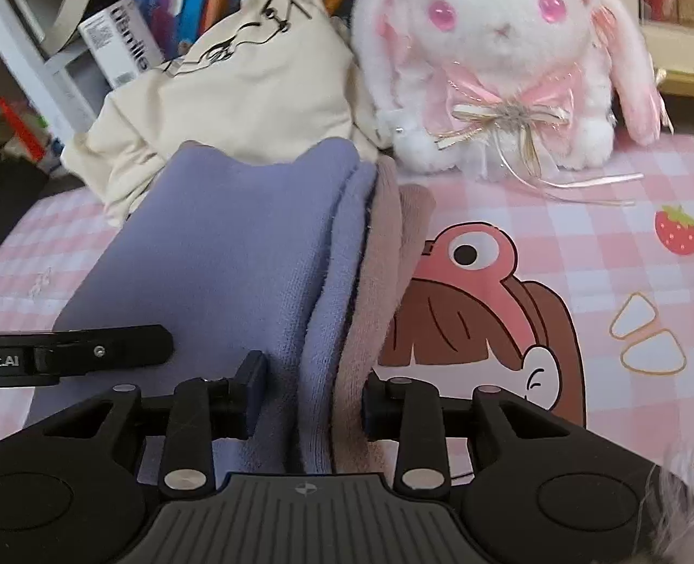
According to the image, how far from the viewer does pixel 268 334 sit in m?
0.125

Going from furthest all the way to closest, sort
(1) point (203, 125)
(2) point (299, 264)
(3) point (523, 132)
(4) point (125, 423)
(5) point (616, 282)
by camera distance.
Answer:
(1) point (203, 125), (3) point (523, 132), (5) point (616, 282), (2) point (299, 264), (4) point (125, 423)

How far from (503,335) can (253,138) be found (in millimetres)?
228

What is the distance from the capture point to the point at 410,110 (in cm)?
23.6

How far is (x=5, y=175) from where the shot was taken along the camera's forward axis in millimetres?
436

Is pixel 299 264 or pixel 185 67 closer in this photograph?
pixel 299 264

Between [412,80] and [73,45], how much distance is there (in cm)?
40.0

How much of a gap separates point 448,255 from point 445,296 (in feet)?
0.089

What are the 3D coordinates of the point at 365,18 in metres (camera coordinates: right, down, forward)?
(0.016, -0.166, 0.218)

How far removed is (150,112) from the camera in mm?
309

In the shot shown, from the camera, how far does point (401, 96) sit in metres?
0.234

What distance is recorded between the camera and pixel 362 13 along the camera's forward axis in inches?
8.72

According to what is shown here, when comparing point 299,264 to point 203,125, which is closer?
point 299,264

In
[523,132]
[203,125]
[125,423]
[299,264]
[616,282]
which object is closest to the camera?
[125,423]

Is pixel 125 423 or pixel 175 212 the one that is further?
pixel 175 212

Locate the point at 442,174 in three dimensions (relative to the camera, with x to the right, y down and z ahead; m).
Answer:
(0.066, -0.072, 0.263)

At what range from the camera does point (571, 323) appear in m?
0.177

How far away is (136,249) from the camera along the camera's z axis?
17.6 cm

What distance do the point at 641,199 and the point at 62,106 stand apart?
1.775ft

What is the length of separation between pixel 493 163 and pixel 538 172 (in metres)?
0.030

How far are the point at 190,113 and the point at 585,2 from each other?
0.307 meters

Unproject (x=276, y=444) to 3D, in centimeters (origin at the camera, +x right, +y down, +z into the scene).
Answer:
(-2.0, 4.8, 11.0)

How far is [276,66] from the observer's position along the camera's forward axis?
276 millimetres
